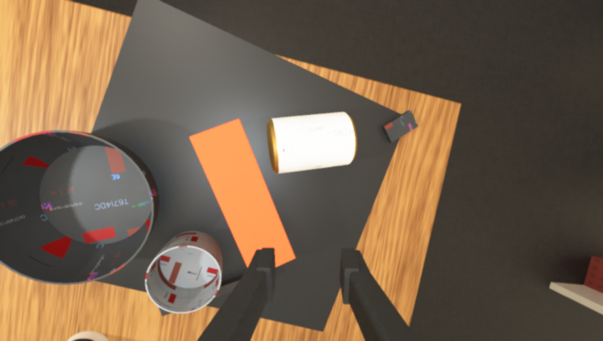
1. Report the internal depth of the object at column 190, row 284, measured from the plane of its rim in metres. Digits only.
0.055
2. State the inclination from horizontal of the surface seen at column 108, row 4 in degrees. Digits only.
0
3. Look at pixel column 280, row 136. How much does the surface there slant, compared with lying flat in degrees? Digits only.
22
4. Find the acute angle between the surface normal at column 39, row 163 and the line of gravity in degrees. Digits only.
66
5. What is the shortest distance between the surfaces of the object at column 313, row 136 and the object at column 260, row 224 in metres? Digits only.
0.017
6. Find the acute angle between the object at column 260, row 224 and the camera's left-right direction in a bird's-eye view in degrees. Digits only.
69
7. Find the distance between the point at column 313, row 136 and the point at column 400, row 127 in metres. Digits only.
0.172
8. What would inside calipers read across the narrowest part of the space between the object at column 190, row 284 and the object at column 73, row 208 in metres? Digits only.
0.020
